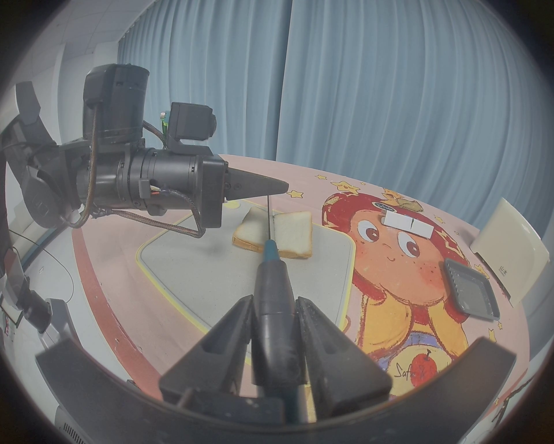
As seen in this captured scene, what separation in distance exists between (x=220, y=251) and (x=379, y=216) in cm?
30.9

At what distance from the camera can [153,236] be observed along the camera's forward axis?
18.7cm

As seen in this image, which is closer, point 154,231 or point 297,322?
point 297,322

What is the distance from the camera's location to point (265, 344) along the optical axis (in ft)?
0.20

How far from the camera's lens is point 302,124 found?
83.2 cm

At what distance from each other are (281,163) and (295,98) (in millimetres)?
599

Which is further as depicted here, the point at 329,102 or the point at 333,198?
the point at 329,102

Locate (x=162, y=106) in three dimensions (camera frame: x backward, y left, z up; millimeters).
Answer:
(-1105, 1219, 1230)

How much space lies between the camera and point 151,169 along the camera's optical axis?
0.325 feet

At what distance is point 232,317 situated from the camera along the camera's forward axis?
0.221ft

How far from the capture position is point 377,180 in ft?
2.71

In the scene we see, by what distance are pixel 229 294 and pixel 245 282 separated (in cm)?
2.0

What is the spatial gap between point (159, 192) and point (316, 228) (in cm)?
20.4

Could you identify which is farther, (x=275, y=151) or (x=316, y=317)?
(x=275, y=151)

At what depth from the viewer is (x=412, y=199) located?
0.38 m

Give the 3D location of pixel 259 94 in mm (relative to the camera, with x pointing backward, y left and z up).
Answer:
(-795, 112, 828)

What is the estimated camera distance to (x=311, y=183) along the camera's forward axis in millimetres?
380

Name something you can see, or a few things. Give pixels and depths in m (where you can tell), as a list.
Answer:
- cutting mat (202, 272): 0.151 m
- knife (272, 278)
- bread slice (290, 232)
- tray (469, 289)
